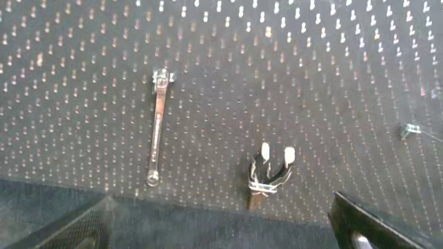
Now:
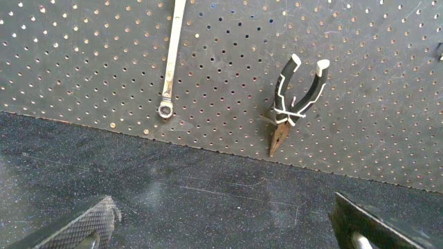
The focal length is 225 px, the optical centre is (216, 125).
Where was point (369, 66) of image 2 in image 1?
[337, 144]
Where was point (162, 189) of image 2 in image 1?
out of view
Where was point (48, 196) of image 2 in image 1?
out of view
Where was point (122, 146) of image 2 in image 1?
[115, 211]
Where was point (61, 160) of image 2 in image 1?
hidden
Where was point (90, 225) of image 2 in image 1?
on the gripper
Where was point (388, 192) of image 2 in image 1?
hidden
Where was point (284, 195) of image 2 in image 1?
out of view
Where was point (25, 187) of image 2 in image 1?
out of view
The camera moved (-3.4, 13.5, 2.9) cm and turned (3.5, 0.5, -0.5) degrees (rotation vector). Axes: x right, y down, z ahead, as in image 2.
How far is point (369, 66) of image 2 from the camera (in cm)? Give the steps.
Match in image 1: (337, 144)
Lens distortion: small
Corrected for the turn = (337, 144) rotated by (-3.5, -0.5, 0.5) degrees = (335, 159)
Shift in y = 159 − 66 = 93 px
Pixels from centre = 159 − 125 = 34 px
Depth = (focal length × move down − pixels from centre × move ahead) / shift = (225 × 13.5 − 34 × 2.9) / 93 = (3037.5 − 98.6) / 93 = 2938.9 / 93 = 31.6 cm
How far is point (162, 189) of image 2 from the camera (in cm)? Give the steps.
Match in image 1: out of view, so can't triangulate
Estimated depth ≈ 28.5 cm
